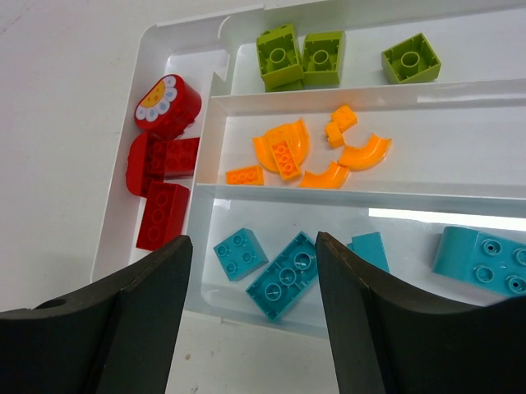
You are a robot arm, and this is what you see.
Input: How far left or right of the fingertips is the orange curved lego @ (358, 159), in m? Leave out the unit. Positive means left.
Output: -0.079
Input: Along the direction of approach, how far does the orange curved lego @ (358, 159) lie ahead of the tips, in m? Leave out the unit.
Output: 0.106
